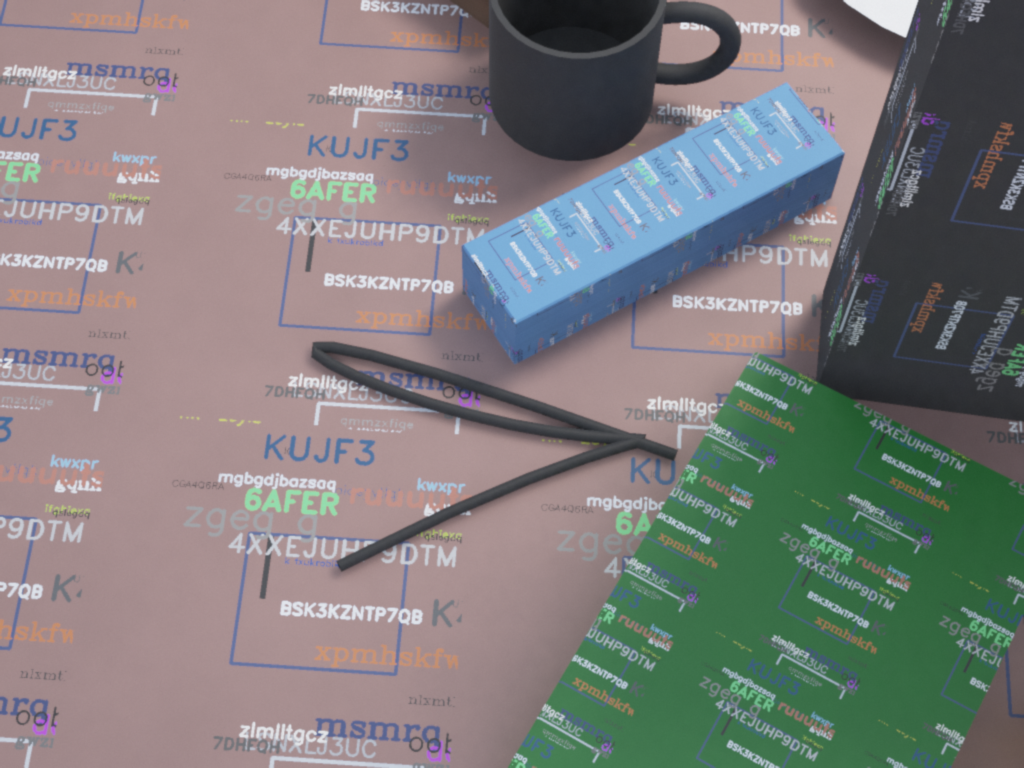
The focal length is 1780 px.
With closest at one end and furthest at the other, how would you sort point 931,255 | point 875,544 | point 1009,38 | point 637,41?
point 1009,38, point 931,255, point 875,544, point 637,41

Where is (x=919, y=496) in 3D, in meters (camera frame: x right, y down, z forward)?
(0.166, 0.046, 0.726)

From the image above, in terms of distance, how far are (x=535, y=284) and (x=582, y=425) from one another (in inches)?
2.53

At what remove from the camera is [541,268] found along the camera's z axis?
0.766 metres

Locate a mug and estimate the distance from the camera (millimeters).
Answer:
(593,85), 787 millimeters

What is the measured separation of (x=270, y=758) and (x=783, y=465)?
239 millimetres

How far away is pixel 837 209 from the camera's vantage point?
2.711 ft

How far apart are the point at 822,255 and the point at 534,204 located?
0.441 ft

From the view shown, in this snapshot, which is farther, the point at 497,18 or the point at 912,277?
the point at 497,18

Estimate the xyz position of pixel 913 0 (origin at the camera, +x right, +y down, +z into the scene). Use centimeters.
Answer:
(19.6, -18.7, 86.9)

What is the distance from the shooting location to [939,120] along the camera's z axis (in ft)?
1.964

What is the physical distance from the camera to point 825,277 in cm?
80.9

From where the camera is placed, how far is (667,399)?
780 mm

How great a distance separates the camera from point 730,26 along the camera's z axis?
800mm

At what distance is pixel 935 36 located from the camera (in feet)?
1.880

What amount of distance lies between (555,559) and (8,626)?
0.744ft

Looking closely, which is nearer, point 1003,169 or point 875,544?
point 1003,169

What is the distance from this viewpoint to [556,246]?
77.1 cm
